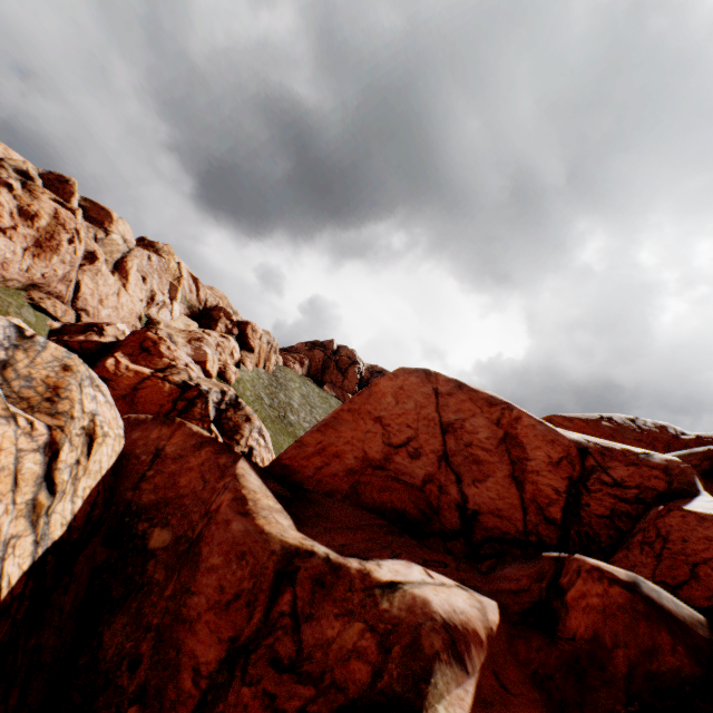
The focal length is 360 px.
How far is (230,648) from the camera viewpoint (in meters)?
8.74

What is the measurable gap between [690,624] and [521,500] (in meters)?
9.13

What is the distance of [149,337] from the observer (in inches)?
832

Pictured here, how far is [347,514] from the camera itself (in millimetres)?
14953

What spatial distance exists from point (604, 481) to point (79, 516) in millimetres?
21177

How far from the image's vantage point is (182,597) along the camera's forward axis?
996 centimetres

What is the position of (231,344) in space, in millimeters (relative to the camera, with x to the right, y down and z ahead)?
(-16029, -1496, 45594)

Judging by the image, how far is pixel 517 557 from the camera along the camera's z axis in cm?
1266

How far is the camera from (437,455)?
20.2 m

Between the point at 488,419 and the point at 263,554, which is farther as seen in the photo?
the point at 488,419

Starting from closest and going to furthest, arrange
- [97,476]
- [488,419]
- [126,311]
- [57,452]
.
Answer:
[57,452], [97,476], [488,419], [126,311]

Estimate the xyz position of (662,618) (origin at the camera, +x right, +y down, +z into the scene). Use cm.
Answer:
(718, 616, 837)

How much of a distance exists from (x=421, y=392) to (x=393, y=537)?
1131 cm

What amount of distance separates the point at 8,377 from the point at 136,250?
899 inches

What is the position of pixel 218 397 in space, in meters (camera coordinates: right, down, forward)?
(-8.15, 2.41, 21.11)

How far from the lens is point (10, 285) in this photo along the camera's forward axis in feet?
61.8

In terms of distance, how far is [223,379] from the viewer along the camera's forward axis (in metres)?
40.4

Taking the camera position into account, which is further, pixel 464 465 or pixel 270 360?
pixel 270 360

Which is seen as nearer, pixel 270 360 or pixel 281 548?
pixel 281 548

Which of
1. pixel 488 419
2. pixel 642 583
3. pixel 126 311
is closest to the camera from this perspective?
pixel 642 583

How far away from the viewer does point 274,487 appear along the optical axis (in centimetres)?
1361

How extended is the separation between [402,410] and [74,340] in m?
19.1

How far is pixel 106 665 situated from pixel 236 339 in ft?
142
